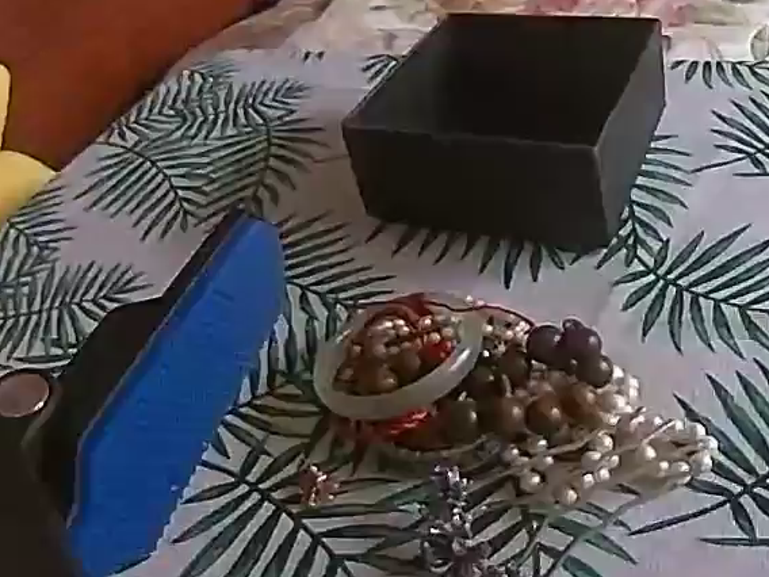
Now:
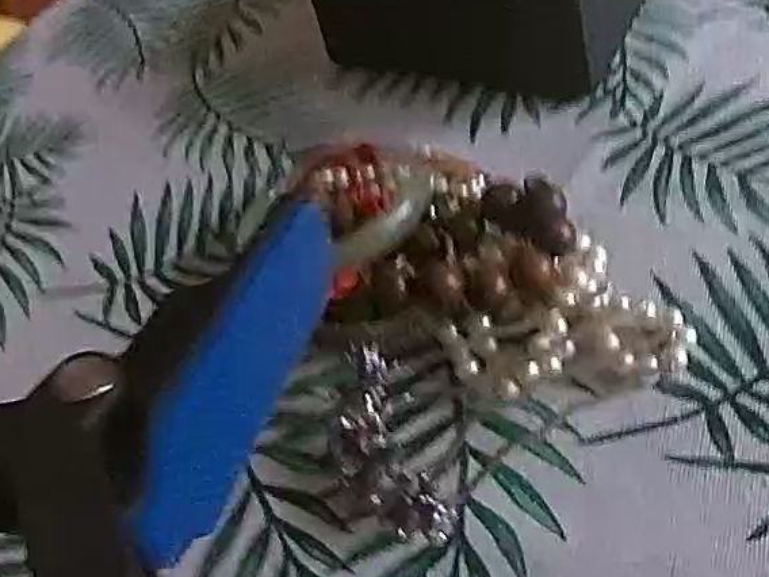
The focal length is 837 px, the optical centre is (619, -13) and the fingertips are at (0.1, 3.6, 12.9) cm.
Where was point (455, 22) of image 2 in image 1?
[486, 186]
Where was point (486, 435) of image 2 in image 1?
[554, 534]
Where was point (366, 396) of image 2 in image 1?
[452, 508]
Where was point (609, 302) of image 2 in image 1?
[645, 421]
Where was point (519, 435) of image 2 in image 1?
[581, 532]
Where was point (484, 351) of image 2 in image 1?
[543, 467]
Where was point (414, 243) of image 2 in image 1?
[472, 380]
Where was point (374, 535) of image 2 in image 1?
out of view
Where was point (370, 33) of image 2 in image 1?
[407, 195]
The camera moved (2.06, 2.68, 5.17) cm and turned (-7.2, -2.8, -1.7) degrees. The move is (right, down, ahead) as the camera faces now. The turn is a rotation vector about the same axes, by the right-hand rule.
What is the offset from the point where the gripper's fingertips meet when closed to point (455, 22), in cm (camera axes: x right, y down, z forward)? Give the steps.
Match in image 1: (486, 186)
Lens distortion: small
Without the rotation = (486, 186) rotated by (7.2, 2.8, 1.7) degrees = (526, 73)
Parallax in x = 526 - 455 = 71 px
Pixels from centre = 526 - 619 = -93 px
Depth = (focal length · move right - pixels from centre · move ahead) / parallax = (837 · 2.06 - (-93) · 5.17) / 71 = (1724.22 - (-480.81)) / 71 = 2205.03 / 71 = 31.1 cm
Right of the camera = (x - centre x) · depth / focal length = (455 - 619) · 31.1 / 837 = -6.1 cm
Down from the camera = (y - centre y) · depth / focal length = (22 - (-13)) · 31.1 / 837 = 1.3 cm
From the fingertips = (right, down, depth) - fingertips = (-6.1, 1.3, 31.1) - (0.1, 3.6, 12.9) = (-6.2, -2.3, 18.2) cm
If I closed now, would that point be between the fingertips? no
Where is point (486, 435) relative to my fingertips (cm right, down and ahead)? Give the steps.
Match in image 1: (554, 534)
Lens distortion: large, but it mostly cancels out here
Without the rotation = (554, 534) rotated by (7.2, 2.8, 1.7) degrees = (585, 392)
Parallax in x = 585 - 486 = 99 px
Pixels from centre = 585 - 619 = -34 px
Depth = (focal length · move right - pixels from centre · move ahead) / parallax = (837 · 2.06 - (-34) · 5.17) / 99 = (1724.22 - (-175.78)) / 99 = 1900 / 99 = 19.2 cm
Right of the camera ≈ -3.4 cm
Down from the camera ≈ 11.6 cm
From the fingertips = (right, down, depth) - fingertips = (-3.4, 11.6, 19.2) - (0.1, 3.6, 12.9) = (-3.5, 8.0, 6.3) cm
If I closed now, would that point be between the fingertips? no
